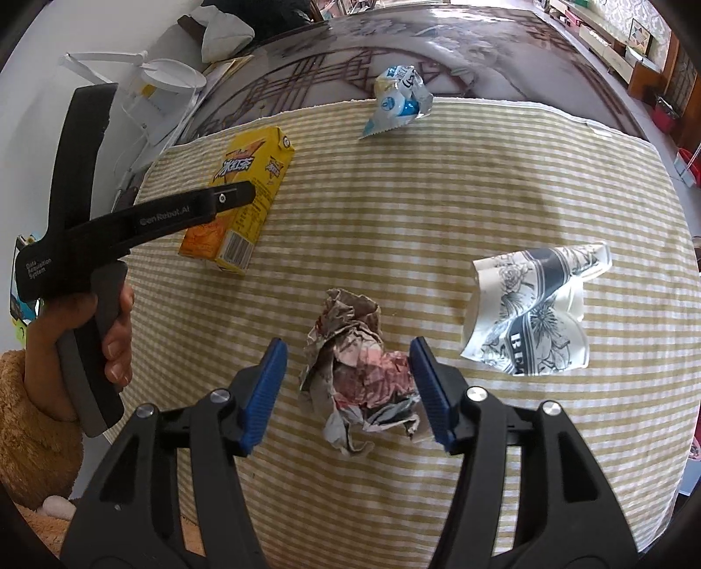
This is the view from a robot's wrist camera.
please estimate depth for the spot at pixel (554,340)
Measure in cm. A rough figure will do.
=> Approx. 11cm
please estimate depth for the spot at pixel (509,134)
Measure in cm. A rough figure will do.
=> Approx. 18cm
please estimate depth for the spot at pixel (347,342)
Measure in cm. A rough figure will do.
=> Approx. 13cm
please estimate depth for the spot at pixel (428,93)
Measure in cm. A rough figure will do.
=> Approx. 19cm
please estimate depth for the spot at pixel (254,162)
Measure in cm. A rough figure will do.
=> Approx. 20cm
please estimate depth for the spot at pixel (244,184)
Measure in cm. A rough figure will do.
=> Approx. 18cm
